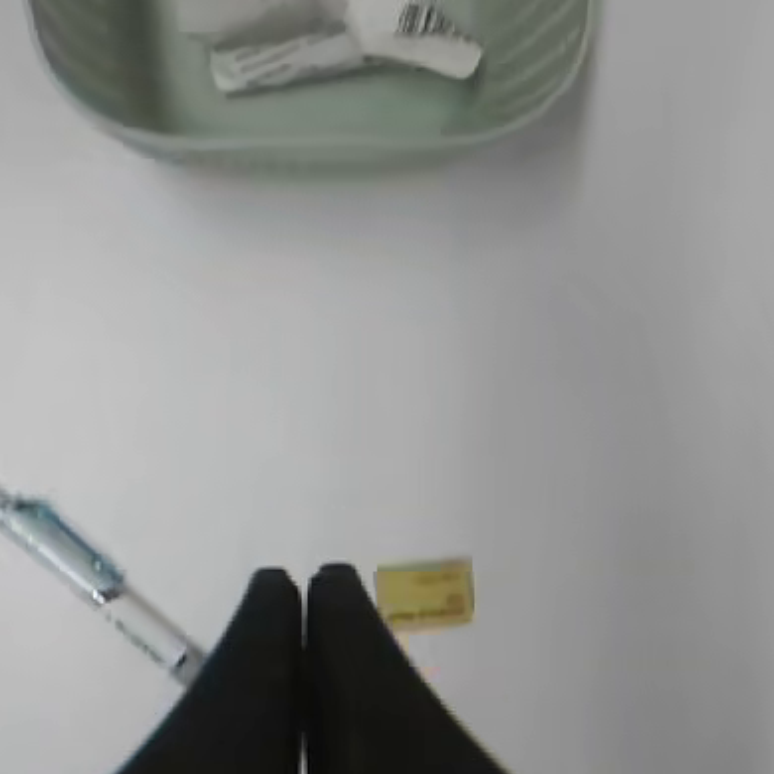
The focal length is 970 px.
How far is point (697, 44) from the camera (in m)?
0.34
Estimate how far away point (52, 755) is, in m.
0.34
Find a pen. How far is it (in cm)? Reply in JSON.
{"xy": [86, 576], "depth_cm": 33.3}
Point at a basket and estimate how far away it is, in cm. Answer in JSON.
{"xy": [314, 141], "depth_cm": 26.2}
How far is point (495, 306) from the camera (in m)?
0.34
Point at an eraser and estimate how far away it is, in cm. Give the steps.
Position in the image: (425, 592)
Opposite edges: (422, 562), (428, 629)
Span in pixels = sqrt((428 - 422)^2 + (629 - 562)^2) = 67 px
Physical span ≈ 2.3 cm
Distance = focal length * physical span / span in pixels = 970 * 2.3 / 67 = 33.3 cm
